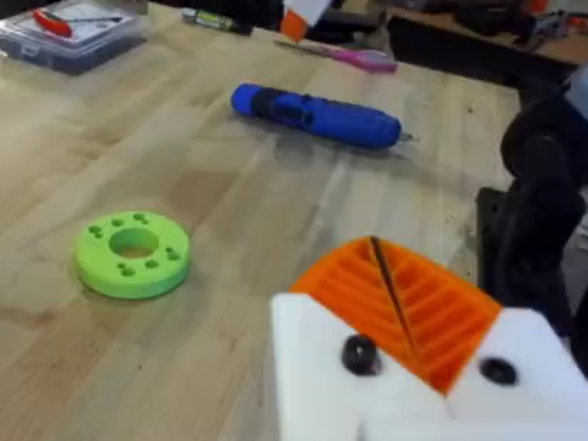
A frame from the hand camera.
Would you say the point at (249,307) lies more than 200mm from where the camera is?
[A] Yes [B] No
A

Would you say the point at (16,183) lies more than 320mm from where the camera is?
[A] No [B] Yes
B

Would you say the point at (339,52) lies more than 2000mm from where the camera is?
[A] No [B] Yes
A

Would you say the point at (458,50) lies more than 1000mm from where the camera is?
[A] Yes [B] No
A

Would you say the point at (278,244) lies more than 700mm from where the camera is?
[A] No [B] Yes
A

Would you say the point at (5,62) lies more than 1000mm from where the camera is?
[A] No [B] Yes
A

